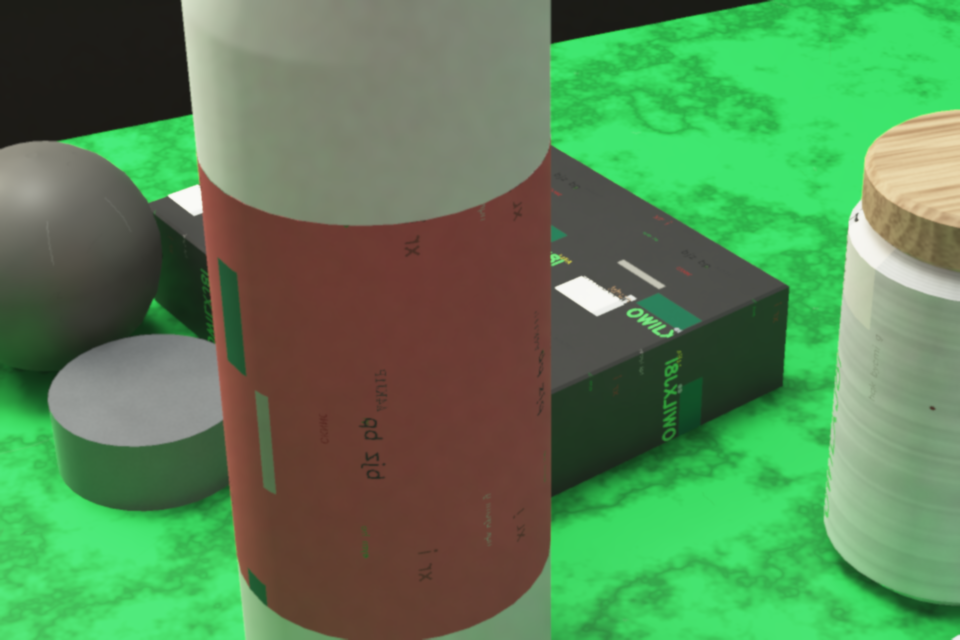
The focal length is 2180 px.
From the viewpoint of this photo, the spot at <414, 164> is 43.2 cm away.
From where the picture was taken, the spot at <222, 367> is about 48.5 cm away.
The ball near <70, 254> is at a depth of 62.3 cm.
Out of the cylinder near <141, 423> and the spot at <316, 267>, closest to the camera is the spot at <316, 267>.
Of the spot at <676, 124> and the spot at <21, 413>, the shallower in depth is the spot at <21, 413>.
